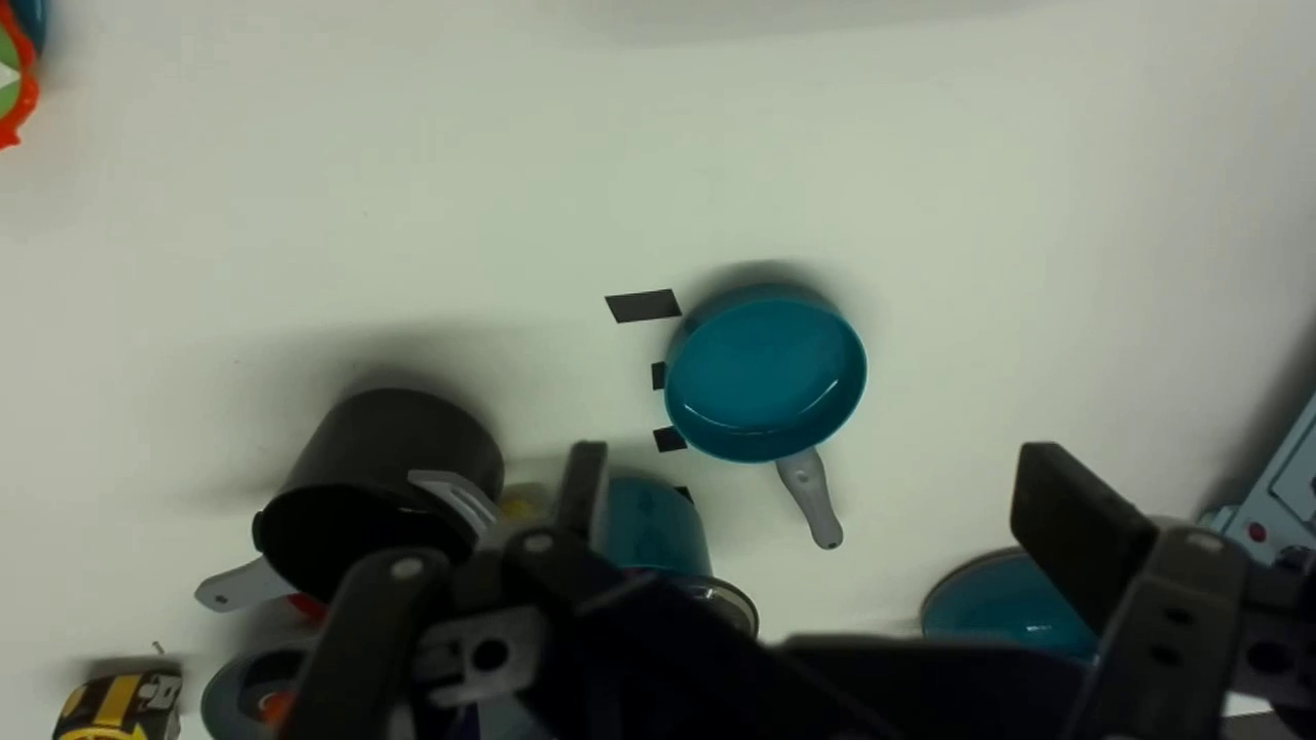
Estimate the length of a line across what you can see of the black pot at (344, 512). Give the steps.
True size ≈ 13.2 cm
Opposite edges: (318, 599), (454, 405)
Size in the image = sqrt((454 - 318)^2 + (599 - 405)^2) = 237 px
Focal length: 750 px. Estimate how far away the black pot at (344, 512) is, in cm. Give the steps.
Distance from the camera = focal length * true size / size in the image = 750 * 13.2 / 237 = 41.8 cm
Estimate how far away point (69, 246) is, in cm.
36.8
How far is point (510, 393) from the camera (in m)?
0.44
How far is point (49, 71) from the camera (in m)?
0.32
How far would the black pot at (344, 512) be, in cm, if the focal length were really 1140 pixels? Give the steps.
Distance from the camera = focal length * true size / size in the image = 1140 * 13.2 / 237 = 63.5 cm
